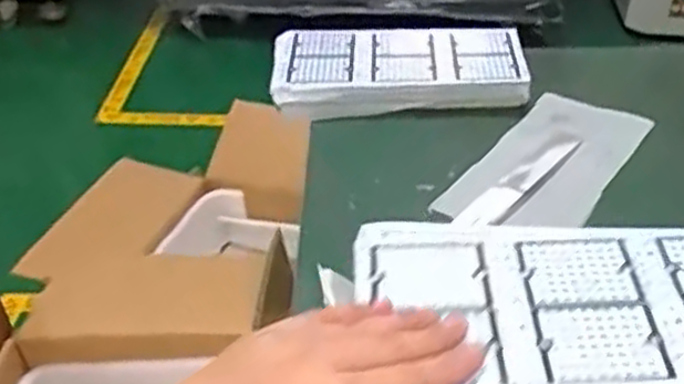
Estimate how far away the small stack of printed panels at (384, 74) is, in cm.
80.7
